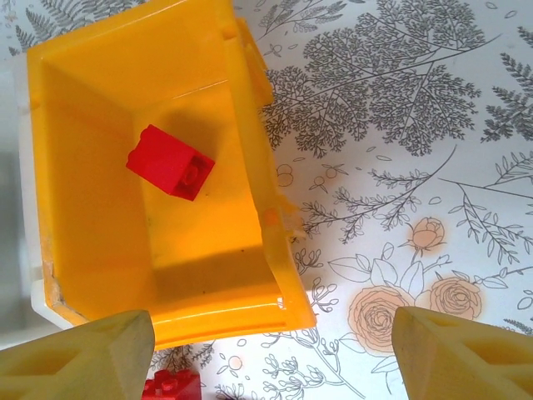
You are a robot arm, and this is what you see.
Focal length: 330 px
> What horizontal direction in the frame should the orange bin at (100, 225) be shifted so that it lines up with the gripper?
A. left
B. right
B
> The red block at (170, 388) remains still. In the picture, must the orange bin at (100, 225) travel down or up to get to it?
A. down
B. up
A
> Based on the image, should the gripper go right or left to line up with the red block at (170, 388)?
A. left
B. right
A
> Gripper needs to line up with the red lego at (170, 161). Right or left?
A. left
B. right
A
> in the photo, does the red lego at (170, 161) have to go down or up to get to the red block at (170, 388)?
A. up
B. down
B
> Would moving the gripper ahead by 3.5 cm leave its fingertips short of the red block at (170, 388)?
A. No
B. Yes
B
